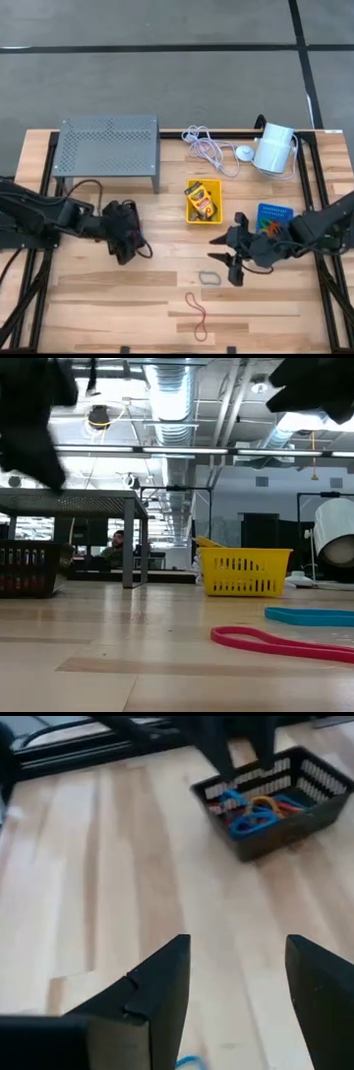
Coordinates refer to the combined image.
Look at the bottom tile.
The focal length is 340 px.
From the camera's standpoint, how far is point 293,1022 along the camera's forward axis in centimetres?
26.2

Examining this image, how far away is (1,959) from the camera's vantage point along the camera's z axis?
356 millimetres

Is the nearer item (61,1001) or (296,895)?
(61,1001)

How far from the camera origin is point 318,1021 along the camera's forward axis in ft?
0.26

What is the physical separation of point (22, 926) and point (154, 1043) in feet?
1.17

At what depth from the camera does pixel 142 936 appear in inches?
13.44

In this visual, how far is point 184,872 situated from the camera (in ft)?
1.27

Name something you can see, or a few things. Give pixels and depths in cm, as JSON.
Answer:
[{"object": "black bin", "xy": [273, 801], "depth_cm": 41.7}]

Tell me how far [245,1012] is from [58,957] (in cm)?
18.8

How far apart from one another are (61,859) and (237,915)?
0.24m

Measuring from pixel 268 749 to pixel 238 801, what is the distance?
0.453 feet

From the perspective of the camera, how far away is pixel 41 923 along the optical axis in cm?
37.7

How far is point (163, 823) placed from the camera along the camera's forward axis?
447 mm

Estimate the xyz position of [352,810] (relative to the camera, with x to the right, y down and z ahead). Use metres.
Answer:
(0.217, -0.102, 0.398)

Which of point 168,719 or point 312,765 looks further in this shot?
point 312,765

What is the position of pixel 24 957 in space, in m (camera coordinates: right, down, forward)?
(-0.152, 0.065, 0.353)

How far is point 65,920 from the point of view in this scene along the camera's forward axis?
374 millimetres

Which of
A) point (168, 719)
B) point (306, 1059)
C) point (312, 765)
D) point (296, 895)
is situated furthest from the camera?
point (312, 765)
